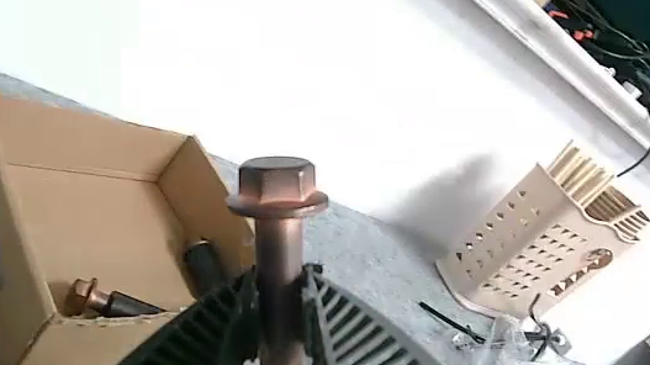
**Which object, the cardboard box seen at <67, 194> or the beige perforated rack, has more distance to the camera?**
beige perforated rack

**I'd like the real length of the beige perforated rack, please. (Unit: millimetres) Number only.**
195

